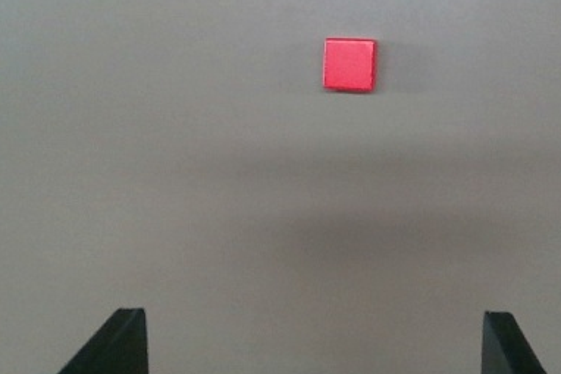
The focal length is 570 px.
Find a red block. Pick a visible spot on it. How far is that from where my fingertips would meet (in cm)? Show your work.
Where the fingertips would meet: at (317, 323), depth ~ 16.4 cm
Red block: at (350, 62), depth ~ 54.5 cm
Ahead = object depth - fingertip depth = 54.5 - 16.4 = 38.1 cm
Right of the fingertips ~ 0.8 cm
Down from the fingertips ~ -10.6 cm
Straight-line distance = sqrt(ahead**2 + right**2 + down**2) = sqrt(38.1**2 + 0.8**2 + (-10.6)**2) = 39.6 cm
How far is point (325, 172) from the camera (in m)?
0.61
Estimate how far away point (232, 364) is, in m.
0.65
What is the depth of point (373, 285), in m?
0.63
